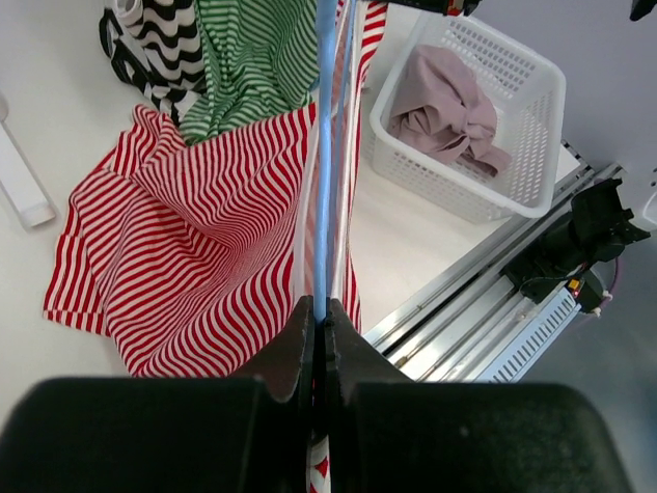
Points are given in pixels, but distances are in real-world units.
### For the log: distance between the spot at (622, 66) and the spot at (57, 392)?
912 millimeters

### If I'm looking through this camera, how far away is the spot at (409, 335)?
513 millimeters

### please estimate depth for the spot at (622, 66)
698 millimeters

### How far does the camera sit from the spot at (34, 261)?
427 millimeters

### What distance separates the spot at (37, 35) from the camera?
548 millimeters

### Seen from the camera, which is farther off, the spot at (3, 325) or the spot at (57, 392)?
The spot at (3, 325)

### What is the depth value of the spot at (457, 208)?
591 millimeters

